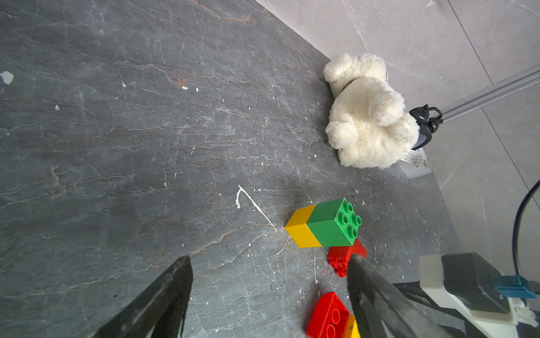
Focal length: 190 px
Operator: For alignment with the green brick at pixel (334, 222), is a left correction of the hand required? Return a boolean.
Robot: False
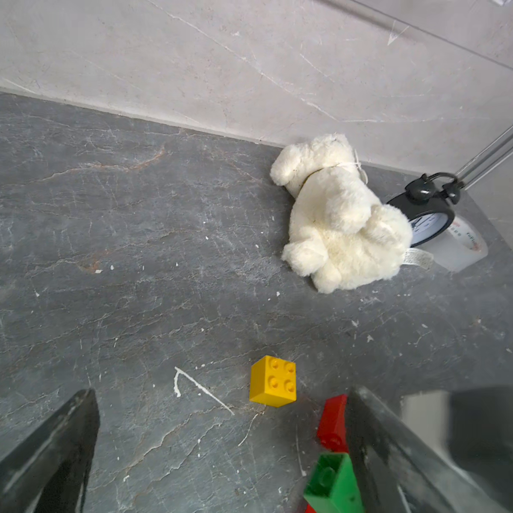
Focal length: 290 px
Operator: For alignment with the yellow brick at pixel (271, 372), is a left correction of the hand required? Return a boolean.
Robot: False
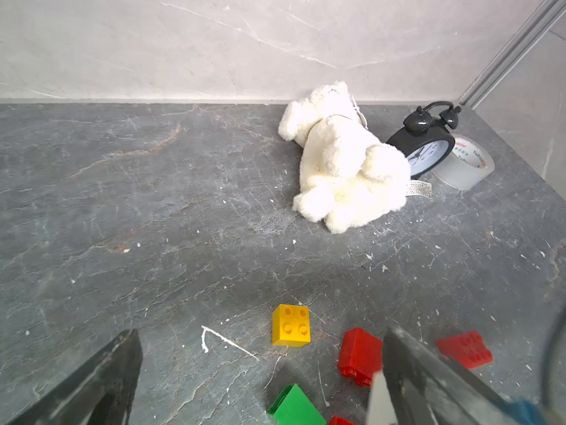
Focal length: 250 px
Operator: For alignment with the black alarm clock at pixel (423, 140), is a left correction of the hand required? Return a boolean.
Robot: False
